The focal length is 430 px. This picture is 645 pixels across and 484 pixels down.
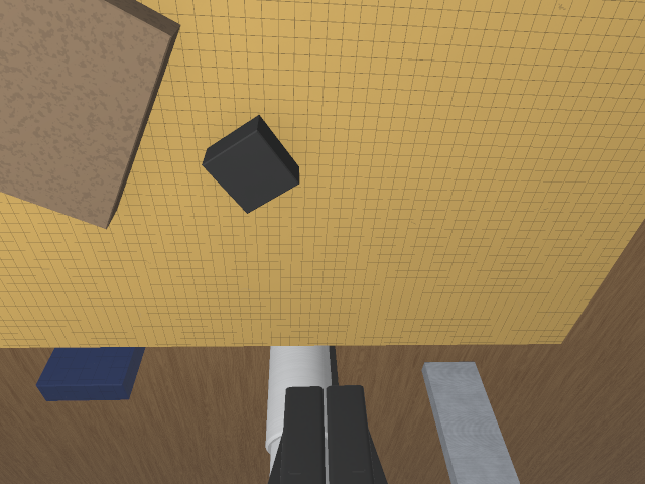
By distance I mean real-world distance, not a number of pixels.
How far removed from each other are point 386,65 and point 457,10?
49 millimetres

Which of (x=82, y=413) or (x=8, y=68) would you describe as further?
(x=82, y=413)

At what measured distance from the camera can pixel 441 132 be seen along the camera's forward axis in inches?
11.81

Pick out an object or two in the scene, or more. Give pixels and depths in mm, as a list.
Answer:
- block [252, 164]: 281 mm

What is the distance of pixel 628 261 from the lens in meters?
1.747

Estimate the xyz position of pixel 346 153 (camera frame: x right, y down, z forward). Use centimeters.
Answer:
(1.7, -6.3, 30.7)

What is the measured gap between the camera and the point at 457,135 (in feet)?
0.991

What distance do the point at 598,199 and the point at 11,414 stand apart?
2.797m

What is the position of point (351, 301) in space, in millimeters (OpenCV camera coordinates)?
(27, 56, 407)

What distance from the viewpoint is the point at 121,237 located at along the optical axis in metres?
0.344

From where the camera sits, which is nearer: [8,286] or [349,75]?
[349,75]

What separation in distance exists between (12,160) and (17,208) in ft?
0.221

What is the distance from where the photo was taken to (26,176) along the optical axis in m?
0.277

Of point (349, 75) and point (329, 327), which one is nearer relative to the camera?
point (349, 75)

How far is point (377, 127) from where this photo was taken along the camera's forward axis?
0.295 metres

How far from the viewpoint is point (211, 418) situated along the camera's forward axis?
7.780ft

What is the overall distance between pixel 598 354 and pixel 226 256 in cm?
237.8

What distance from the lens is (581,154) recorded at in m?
0.317
